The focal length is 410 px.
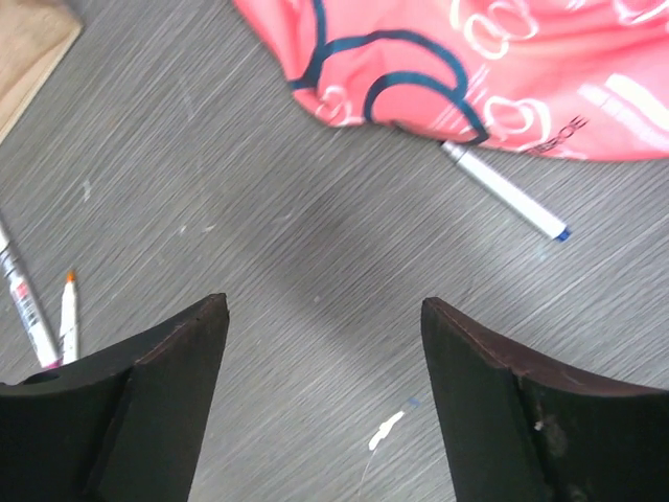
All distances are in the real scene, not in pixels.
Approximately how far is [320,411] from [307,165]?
153 mm

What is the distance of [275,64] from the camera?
0.24 m

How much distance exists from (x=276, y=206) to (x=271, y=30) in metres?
0.10

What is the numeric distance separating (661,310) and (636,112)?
0.356 feet

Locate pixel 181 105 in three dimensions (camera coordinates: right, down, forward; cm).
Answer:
(-9.1, -9.3, 25.2)

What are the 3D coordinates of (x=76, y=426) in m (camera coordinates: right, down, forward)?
(-0.038, 0.026, 0.062)

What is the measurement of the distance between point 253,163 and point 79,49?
13.6 cm

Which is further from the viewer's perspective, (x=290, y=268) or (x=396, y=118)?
(x=290, y=268)

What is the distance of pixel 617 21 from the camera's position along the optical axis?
0.18m

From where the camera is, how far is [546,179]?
223 millimetres

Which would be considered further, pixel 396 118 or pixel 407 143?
pixel 407 143

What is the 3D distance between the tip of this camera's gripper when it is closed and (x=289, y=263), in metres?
0.11

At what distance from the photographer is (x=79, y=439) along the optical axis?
0.06m

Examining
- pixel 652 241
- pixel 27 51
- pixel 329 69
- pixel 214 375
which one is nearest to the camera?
pixel 214 375

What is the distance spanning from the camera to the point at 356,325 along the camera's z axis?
249 mm

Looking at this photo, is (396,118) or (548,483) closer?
(548,483)

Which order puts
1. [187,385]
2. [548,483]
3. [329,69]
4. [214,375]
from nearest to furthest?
[548,483] < [187,385] < [214,375] < [329,69]

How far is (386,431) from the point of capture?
9.99 inches

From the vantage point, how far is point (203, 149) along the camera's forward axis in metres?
0.25

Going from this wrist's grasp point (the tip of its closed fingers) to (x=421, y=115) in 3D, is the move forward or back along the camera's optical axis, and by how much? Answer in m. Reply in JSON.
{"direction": "forward", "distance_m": 0.050}

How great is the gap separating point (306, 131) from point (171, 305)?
14.1 centimetres

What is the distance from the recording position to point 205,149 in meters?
0.25

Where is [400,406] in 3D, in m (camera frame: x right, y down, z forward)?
(0.044, 0.092, 0.251)

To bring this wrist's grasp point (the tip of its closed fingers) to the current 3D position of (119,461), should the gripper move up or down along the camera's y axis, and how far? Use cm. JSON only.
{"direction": "down", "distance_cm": 2.0}

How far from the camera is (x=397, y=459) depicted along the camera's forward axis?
25.5cm

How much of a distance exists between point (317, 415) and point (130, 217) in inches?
6.92

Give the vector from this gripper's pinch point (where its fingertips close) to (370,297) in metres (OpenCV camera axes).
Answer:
(0.027, 0.007, 0.097)
